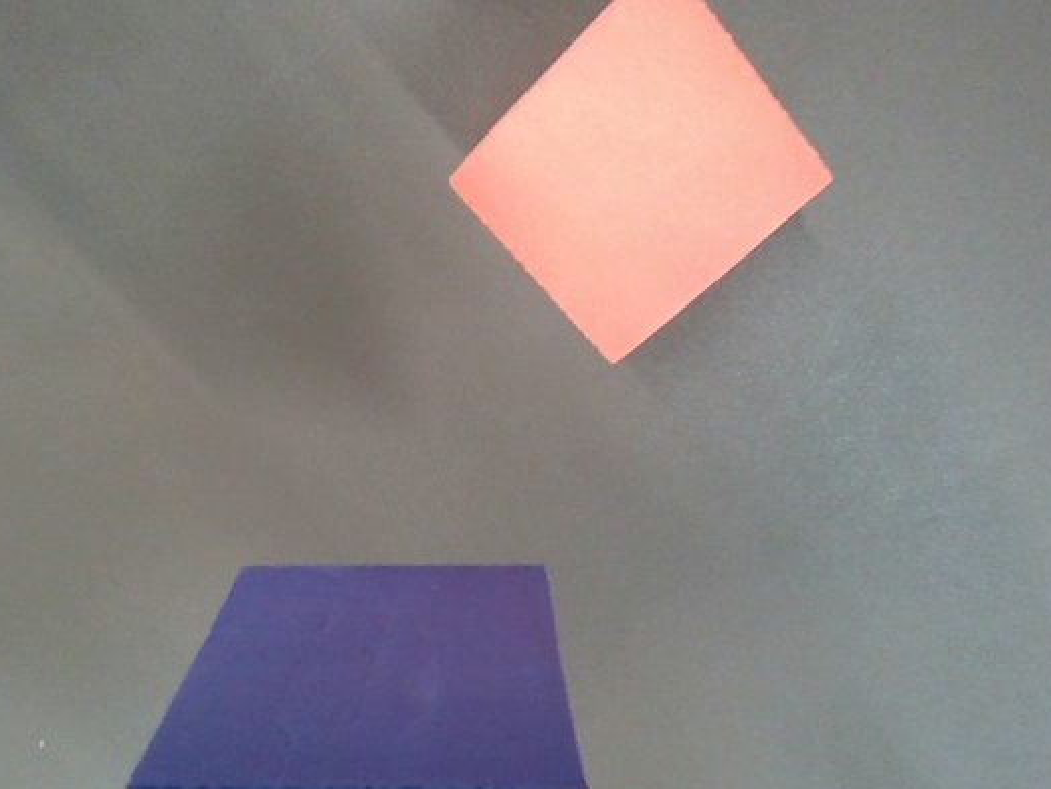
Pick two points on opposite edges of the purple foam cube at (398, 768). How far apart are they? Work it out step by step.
True size ≈ 5.8 cm
Opposite edges: (136, 768), (581, 768)
Size in pixels = 581 - 136 = 445 px
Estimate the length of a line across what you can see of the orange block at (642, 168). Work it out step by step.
True size ≈ 5.9 cm
Opposite edges: (551, 65), (730, 266)
Size in pixels = √((730 - 551)² + (266 - 65)²) = 269 px
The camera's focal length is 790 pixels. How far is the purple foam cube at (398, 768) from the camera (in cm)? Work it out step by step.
Distance = focal length × true size / size in pixels = 790 × 5.8 / 445 = 10.3 cm
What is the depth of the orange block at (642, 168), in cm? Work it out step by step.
Distance = focal length × true size / size in pixels = 790 × 5.9 / 269 = 17.3 cm
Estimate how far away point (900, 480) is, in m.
0.26
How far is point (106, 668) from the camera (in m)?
0.35
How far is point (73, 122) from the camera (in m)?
0.24
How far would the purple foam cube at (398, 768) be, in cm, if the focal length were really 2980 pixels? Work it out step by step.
Distance = focal length × true size / size in pixels = 2980 × 5.8 / 445 = 38.8 cm
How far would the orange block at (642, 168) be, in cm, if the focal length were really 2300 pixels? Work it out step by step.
Distance = focal length × true size / size in pixels = 2300 × 5.9 / 269 = 50.4 cm
